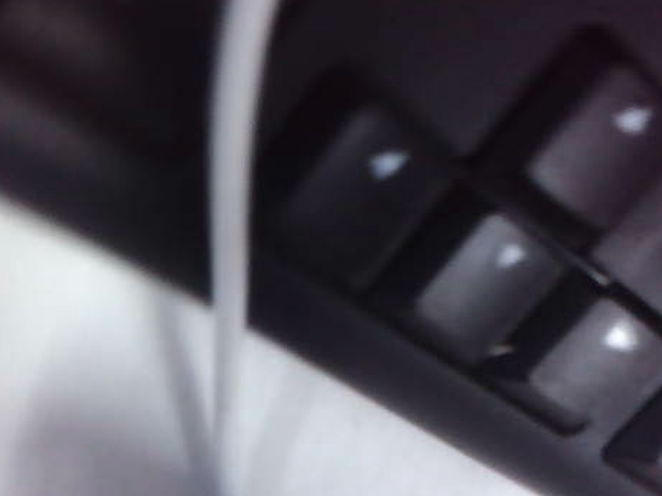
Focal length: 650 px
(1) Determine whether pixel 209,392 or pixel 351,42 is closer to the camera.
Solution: pixel 351,42
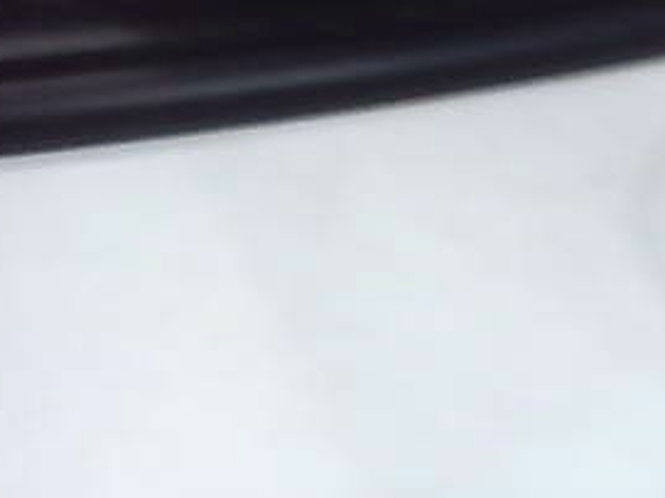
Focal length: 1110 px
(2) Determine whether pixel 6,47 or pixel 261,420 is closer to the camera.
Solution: pixel 261,420
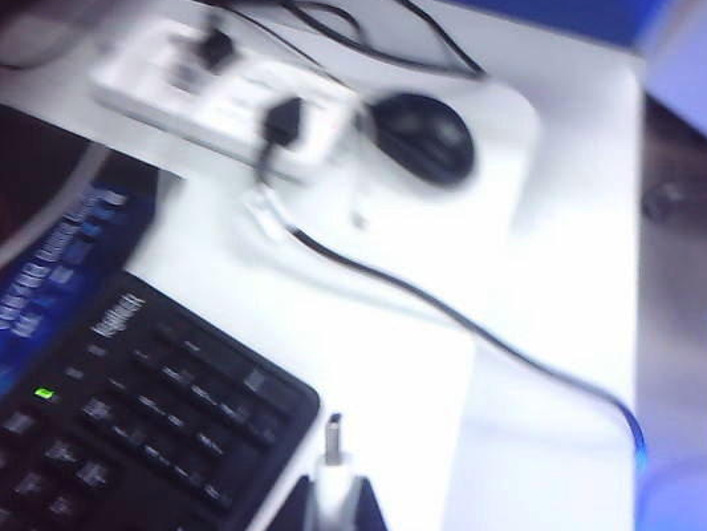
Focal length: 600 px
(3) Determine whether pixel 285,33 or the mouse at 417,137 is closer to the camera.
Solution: the mouse at 417,137
